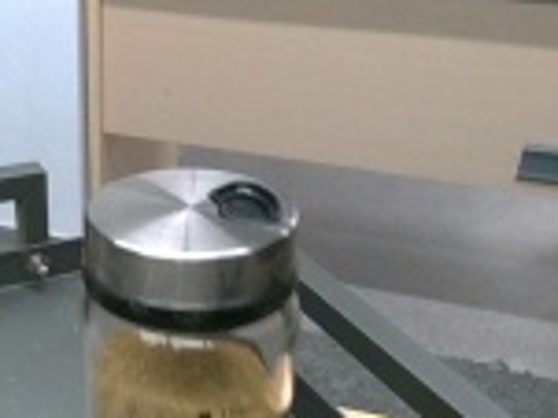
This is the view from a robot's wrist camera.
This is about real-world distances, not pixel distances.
Give me the direct distance from pixel x=474, y=319 to pixel x=68, y=323. 1.51 m.
How far apart, point to point, are pixel x=441, y=290 and pixel x=330, y=68? 0.63 m.
what is distance of pixel x=253, y=405 to the camera 0.21 m.
What's the distance from my viewpoint to pixel x=474, y=319? 1.76 m.
Straight-line distance, pixel x=112, y=94 to pixel x=253, y=405? 1.46 m.
